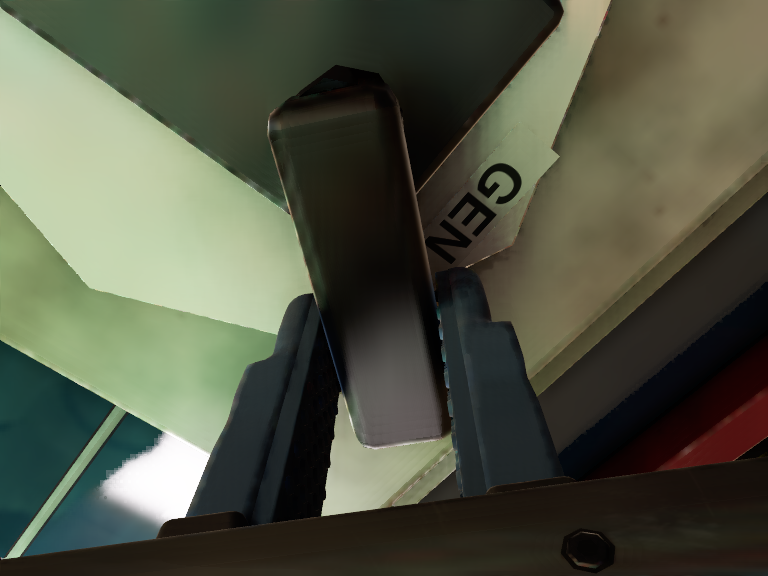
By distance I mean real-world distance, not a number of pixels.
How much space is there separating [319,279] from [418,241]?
22mm

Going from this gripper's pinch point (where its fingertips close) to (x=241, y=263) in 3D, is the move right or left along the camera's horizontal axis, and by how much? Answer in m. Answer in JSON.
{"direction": "left", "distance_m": 0.041}

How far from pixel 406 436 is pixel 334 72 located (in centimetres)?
8.4

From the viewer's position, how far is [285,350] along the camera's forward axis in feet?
0.412

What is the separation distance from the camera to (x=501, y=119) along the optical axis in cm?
14.6

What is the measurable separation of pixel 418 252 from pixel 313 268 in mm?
22

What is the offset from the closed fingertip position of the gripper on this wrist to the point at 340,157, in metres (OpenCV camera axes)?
(-0.009, -0.032, -0.040)

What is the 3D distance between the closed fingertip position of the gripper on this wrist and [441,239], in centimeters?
2.6

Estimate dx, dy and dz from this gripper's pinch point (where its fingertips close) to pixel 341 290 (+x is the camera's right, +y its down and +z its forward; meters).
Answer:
(-0.010, -0.006, -0.027)

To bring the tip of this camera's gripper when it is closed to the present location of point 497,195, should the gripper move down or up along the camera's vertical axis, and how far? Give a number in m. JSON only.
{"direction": "up", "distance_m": 0.031}

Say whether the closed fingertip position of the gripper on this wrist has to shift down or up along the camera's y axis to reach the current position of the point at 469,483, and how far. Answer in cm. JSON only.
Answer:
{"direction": "down", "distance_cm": 2.0}

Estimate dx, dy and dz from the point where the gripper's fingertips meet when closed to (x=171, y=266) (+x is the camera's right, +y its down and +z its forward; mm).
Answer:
(-60, -13, 13)

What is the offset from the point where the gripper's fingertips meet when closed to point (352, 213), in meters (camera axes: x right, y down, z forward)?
(-0.007, -0.022, -0.035)

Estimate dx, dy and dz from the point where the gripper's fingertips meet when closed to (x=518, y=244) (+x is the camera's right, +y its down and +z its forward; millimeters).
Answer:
(36, -19, 11)

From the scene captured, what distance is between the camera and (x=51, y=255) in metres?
0.168

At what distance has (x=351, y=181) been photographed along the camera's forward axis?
0.115 meters

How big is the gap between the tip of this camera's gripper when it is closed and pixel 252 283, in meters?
0.042

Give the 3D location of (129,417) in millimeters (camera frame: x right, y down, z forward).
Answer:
(-99, 51, 232)

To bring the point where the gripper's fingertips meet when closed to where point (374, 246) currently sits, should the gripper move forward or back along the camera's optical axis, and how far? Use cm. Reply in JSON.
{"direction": "back", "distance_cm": 3.2}

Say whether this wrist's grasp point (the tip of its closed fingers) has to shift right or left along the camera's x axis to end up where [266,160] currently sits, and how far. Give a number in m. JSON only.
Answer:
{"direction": "left", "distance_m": 0.030}
